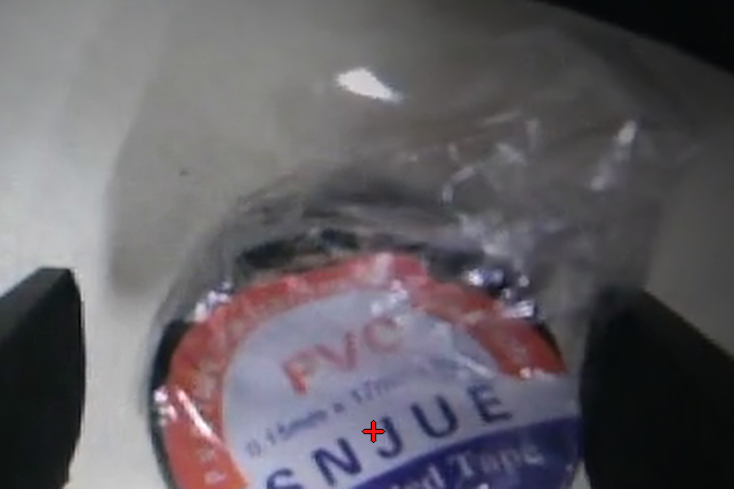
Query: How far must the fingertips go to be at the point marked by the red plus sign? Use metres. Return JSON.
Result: {"value_m": 0.009}
